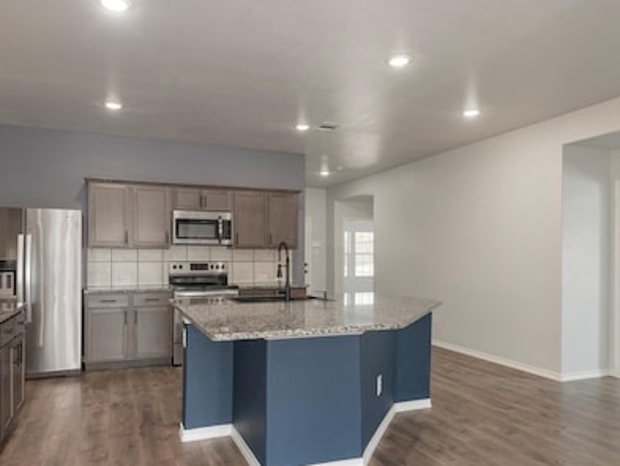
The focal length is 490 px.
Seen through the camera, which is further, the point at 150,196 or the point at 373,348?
the point at 150,196

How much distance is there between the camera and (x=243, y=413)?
322cm

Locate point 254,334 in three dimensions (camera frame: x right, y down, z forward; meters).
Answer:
(-0.29, 0.53, 2.52)

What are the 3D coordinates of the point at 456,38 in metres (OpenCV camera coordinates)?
(0.95, -1.26, 3.31)

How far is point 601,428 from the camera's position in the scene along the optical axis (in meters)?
3.74

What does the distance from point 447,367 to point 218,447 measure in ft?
10.8

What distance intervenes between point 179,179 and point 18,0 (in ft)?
11.1

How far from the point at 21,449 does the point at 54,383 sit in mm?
1810

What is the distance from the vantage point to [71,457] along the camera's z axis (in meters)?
3.05

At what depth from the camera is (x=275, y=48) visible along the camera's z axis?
3.42 meters

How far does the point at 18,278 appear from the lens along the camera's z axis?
4.79 meters

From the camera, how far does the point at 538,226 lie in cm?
548

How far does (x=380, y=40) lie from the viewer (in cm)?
332

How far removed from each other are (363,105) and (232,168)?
2.29 m

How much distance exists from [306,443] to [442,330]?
14.6 ft

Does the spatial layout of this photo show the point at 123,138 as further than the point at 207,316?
Yes

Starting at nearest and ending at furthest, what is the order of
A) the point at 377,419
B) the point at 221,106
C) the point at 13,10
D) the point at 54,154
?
the point at 13,10 < the point at 377,419 < the point at 221,106 < the point at 54,154

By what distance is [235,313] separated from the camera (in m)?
3.23

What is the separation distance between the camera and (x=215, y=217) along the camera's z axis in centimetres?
600

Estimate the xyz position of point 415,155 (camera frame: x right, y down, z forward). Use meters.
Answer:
(1.50, -1.09, 7.15)

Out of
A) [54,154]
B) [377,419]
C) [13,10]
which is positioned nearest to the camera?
[13,10]

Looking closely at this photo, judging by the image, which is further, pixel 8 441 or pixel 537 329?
pixel 537 329

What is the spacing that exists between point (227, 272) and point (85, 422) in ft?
9.49
